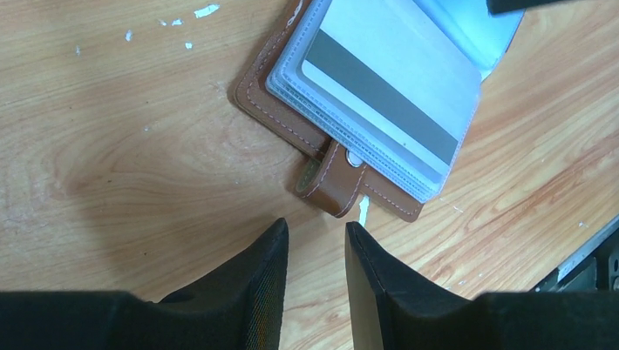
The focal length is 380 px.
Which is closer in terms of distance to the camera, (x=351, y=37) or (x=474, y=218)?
(x=351, y=37)

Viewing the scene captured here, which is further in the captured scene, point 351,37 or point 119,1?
point 351,37

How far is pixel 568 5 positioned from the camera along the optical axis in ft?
0.735

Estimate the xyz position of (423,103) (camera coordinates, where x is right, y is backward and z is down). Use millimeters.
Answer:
(49, -161, -31)

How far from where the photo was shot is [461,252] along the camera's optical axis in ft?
0.688

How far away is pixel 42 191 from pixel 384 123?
11.9cm

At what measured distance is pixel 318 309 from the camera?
6.61 inches

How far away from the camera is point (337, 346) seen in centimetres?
17.6

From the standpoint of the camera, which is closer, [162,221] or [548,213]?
[162,221]

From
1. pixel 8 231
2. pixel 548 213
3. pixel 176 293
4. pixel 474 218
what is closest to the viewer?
pixel 176 293

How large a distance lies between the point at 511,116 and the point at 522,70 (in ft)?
0.087

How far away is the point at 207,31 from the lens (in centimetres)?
12.9

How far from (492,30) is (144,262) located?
180 millimetres

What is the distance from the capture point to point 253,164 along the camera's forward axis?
144mm

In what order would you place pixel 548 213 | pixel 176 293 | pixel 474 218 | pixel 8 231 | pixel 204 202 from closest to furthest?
1. pixel 176 293
2. pixel 8 231
3. pixel 204 202
4. pixel 474 218
5. pixel 548 213

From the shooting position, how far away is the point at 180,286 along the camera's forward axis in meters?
0.137

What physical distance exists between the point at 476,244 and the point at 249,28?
0.557 ft

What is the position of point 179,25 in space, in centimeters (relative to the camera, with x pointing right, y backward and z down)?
(-4.3, -12.4, -4.9)

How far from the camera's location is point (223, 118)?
13.6 cm

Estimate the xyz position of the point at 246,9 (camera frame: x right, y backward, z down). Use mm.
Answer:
(-22, -134, -58)

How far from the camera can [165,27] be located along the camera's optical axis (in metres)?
0.122

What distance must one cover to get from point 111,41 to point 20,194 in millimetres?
53

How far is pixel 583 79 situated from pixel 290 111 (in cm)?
21.8
